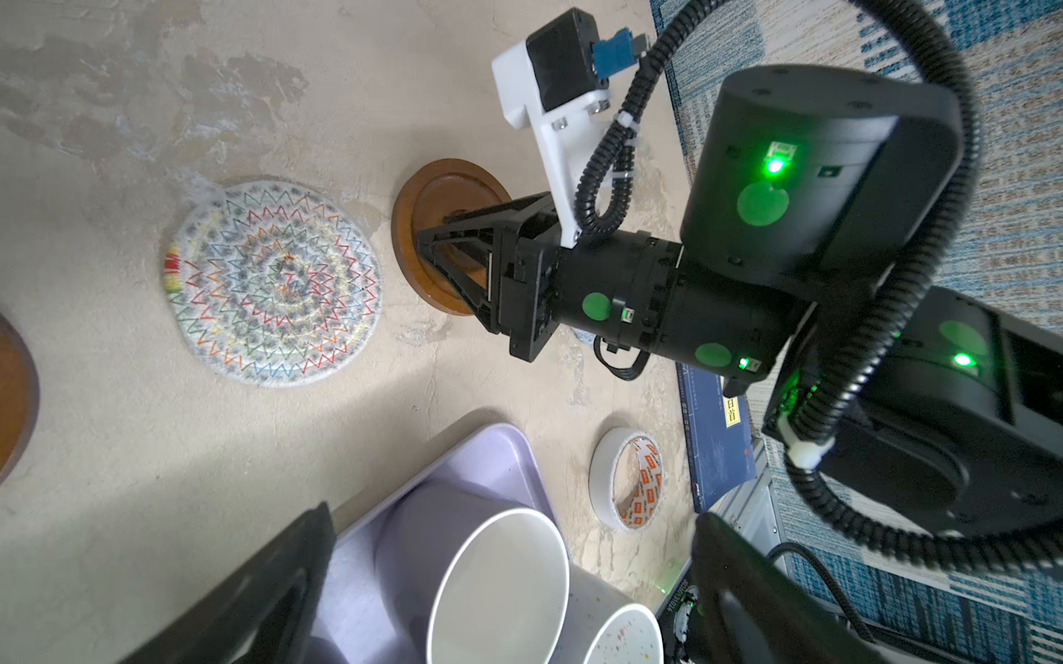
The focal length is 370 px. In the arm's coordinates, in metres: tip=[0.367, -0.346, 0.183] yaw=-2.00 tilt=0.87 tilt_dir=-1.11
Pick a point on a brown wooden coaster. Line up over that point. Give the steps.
Brown wooden coaster: at (452, 185)
Where the gripper would land: (341, 450)
Gap right in the image ≈ 0.059 m
Gap up in the image ≈ 0.171 m
Image right, in the arm's axes = (cos(yaw), sin(yaw)) = (cos(-2.00), sin(-2.00)) = (-0.416, -0.909)
Image up, in the arm's axes = (-sin(yaw), cos(yaw)) = (0.909, -0.416)
Move = gap right × image right + gap up × image up = 0.059 × (-0.416, -0.909) + 0.171 × (0.909, -0.416) = (0.131, -0.125) m
Goal = tip + move = (0.367, -0.346) + (0.131, -0.125) = (0.498, -0.471) m
Distance to move = √(0.131² + (-0.125)²) = 0.181 m
Lined up before the move (within 0.02 m)? 0.181 ≥ 0.02, so no
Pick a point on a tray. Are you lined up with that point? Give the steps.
Tray: at (493, 460)
Where the gripper would land: (341, 450)
Gap right in the image ≈ 0.109 m
Gap up in the image ≈ -0.016 m
Image right, in the arm's axes = (cos(yaw), sin(yaw)) = (cos(-2.00), sin(-2.00)) = (-0.416, -0.909)
Image up, in the arm's axes = (-sin(yaw), cos(yaw)) = (0.909, -0.416)
Move = gap right × image right + gap up × image up = 0.109 × (-0.416, -0.909) + (-0.016) × (0.909, -0.416) = (-0.060, -0.092) m
Goal = tip + move = (0.367, -0.346) + (-0.060, -0.092) = (0.307, -0.438) m
Distance to move = √((-0.060)² + (-0.092)²) = 0.110 m
Lined up (within 0.02 m)? 0.110 ≥ 0.02, so no
